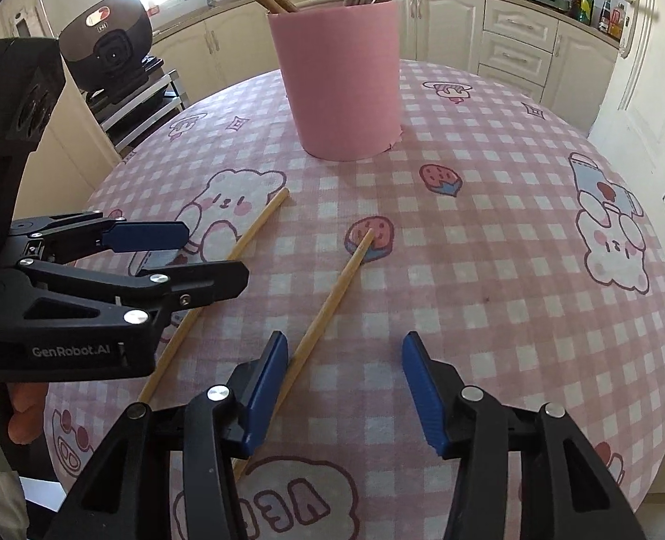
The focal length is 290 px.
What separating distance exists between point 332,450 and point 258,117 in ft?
0.89

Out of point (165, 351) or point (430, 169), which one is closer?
point (165, 351)

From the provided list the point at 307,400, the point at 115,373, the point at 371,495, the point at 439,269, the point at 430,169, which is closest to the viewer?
the point at 115,373

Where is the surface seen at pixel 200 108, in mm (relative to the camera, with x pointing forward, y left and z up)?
(291, 165, 198)

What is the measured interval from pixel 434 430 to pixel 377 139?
0.17m

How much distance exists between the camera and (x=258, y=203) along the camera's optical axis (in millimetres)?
181

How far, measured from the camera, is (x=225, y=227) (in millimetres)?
175

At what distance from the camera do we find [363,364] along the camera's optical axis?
12.1cm

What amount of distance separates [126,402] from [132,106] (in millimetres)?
839

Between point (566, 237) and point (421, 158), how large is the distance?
111 millimetres

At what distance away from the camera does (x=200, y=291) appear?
105 mm

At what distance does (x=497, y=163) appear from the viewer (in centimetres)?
17.3

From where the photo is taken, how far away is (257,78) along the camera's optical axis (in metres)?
0.31

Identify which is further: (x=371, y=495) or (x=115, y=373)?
(x=371, y=495)

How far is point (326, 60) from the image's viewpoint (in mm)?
128

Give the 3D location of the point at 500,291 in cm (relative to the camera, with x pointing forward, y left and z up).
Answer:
(12.7, -8.3, -1.1)

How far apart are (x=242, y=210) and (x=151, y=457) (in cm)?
15.4

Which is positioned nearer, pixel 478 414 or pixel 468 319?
pixel 478 414

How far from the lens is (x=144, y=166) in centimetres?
24.1

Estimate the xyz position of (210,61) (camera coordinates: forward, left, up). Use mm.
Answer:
(1174, 680, 1125)

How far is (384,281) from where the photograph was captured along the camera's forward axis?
14.0 centimetres

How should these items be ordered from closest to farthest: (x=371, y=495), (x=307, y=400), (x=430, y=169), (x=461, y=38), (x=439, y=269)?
1. (x=371, y=495)
2. (x=307, y=400)
3. (x=439, y=269)
4. (x=430, y=169)
5. (x=461, y=38)

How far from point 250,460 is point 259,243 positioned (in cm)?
11.5
